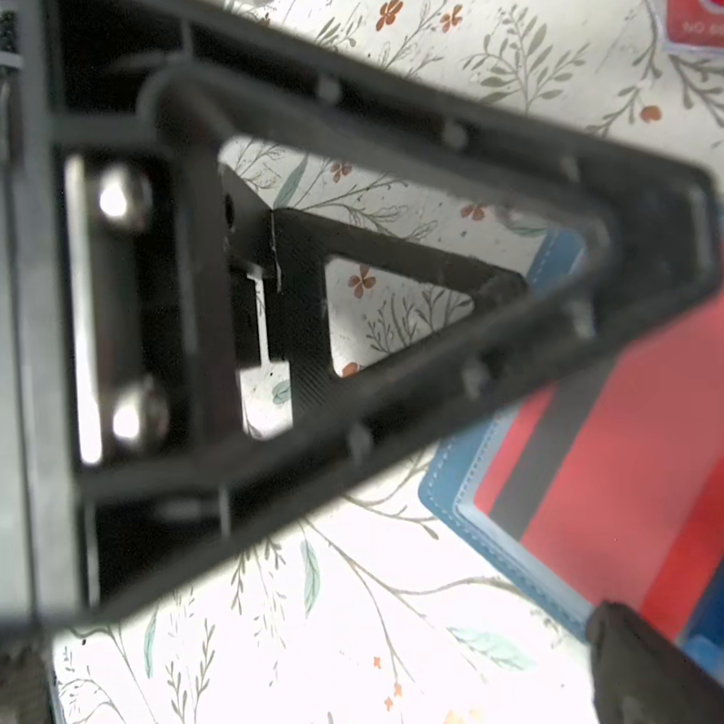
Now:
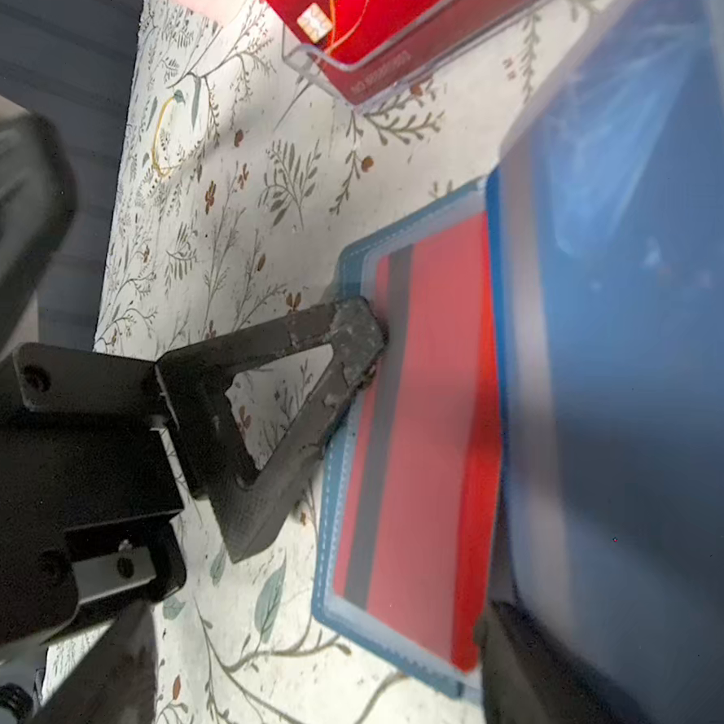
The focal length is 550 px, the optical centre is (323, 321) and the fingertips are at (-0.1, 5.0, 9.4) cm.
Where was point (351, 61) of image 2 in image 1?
[720, 2]
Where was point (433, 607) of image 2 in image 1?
[606, 579]
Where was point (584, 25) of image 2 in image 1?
out of view
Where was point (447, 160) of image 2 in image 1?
out of view
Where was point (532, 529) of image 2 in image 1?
out of view
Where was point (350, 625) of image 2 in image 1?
[476, 530]
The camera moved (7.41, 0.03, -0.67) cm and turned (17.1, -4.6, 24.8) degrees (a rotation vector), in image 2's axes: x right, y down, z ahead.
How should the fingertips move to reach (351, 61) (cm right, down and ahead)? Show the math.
In image 1: (720, 2)
Lens distortion: small
Corrected for the turn = (720, 2) rotated by (-17.1, 4.6, -24.8) degrees = (599, 55)
Shift in x = 599 - 351 = 248 px
Pixels from centre = 599 - 323 = 276 px
Depth = (focal length * move right - pixels from centre * move ahead) / shift = (550 * 7.41 - 276 * (-0.67)) / 248 = (4075.5 - (-184.92)) / 248 = 4260.42 / 248 = 17.2 cm
Right of the camera: about 0.9 cm
Down from the camera: about -7.6 cm
Offset = (right, down, depth) - fingertips = (0.9, -7.6, 17.2) - (-0.1, 5.0, 9.4) = (1.0, -12.6, 7.8) cm
Between the fingers? no
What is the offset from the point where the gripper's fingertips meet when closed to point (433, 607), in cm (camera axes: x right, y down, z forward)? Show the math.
In image 1: (606, 579)
Lens distortion: small
Corrected for the turn = (606, 579) rotated by (-17.1, 4.6, -24.8) degrees = (865, 632)
Shift in x = 865 - 433 = 432 px
Pixels from centre = 865 - 323 = 542 px
Depth = (focal length * move right - pixels from centre * move ahead) / shift = (550 * 7.41 - 542 * (-0.67)) / 432 = (4075.5 - (-363.14)) / 432 = 4438.64 / 432 = 10.3 cm
Right of the camera: about 2.1 cm
Down from the camera: about 5.0 cm
Offset = (right, down, depth) - fingertips = (2.1, 5.0, 10.3) - (-0.1, 5.0, 9.4) = (2.2, 0.0, 0.9) cm
Between the fingers? maybe
